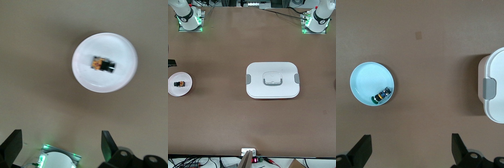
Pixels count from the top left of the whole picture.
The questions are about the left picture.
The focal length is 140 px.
To point right at the switch at (102,64), I need to shift 10.0 centimetres to the right and 9.1 centimetres up.
